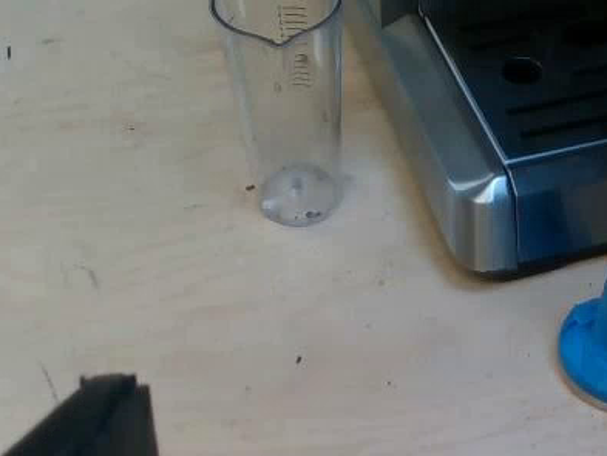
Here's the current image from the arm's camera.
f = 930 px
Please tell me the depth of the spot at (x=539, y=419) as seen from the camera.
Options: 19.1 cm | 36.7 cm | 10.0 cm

36.7 cm

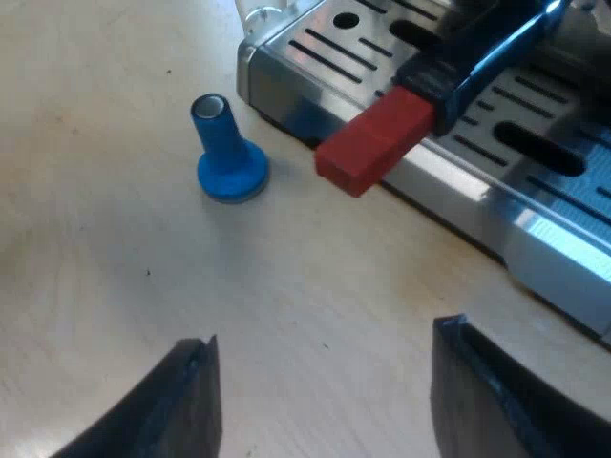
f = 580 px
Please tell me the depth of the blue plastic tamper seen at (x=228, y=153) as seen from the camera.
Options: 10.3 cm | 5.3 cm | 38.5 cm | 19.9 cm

38.5 cm

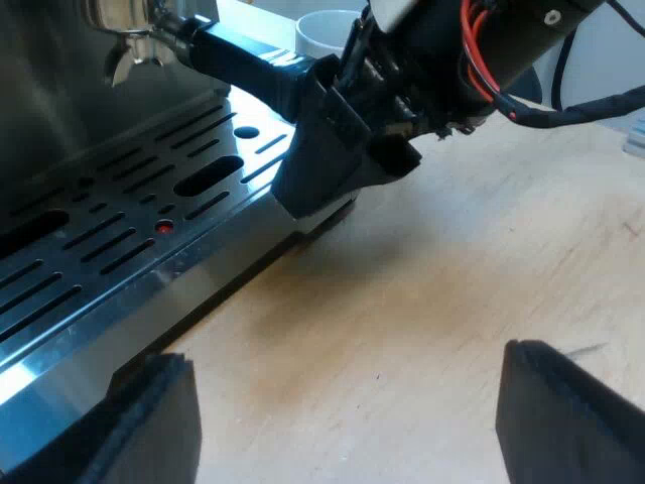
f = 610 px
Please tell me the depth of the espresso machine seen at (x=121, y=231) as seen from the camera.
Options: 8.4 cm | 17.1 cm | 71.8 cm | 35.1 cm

35.1 cm

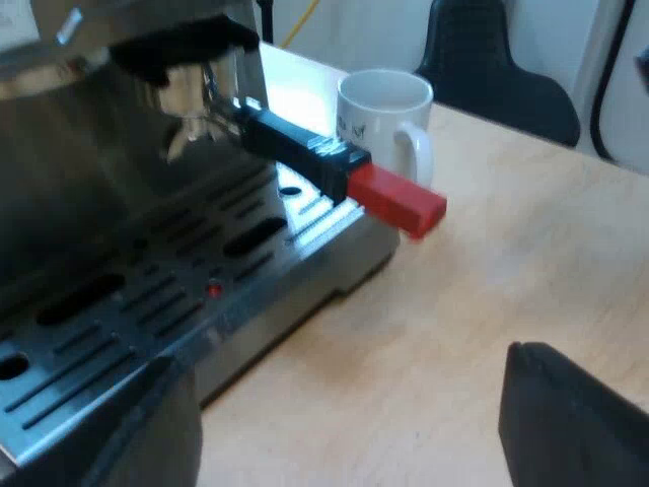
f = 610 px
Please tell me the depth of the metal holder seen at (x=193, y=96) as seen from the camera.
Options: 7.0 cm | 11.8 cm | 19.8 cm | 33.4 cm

33.4 cm

